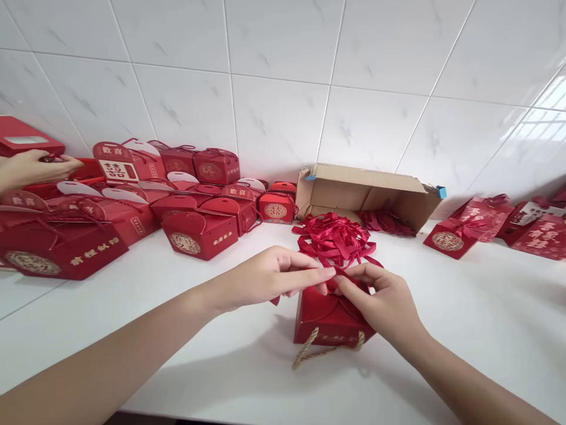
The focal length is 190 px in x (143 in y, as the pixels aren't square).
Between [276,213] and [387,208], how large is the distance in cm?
38.4

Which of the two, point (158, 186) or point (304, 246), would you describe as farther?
point (158, 186)

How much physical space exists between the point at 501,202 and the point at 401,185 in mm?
315

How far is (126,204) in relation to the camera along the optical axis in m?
0.427

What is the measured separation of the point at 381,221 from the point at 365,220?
4.8cm

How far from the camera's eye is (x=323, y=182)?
1.949 ft

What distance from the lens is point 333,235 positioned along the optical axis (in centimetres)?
42.4

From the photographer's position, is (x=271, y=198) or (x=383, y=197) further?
(x=383, y=197)

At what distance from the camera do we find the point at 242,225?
0.469 m

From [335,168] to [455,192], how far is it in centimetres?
44.2

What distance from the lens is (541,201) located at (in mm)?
429

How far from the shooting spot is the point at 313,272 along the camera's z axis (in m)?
0.171

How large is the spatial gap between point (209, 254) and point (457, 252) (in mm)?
577

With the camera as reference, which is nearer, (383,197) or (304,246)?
(304,246)

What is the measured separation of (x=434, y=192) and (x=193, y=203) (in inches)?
23.23

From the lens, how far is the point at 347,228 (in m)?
0.437

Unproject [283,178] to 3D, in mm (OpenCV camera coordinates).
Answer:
(5, -157, 651)

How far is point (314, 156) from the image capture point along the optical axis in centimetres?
57.3

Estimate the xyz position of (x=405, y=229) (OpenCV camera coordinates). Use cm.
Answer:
(35.5, 6.4, 49.1)

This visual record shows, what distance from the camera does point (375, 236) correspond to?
0.500 metres

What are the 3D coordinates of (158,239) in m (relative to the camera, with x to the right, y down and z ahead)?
(-0.277, 0.081, 0.475)
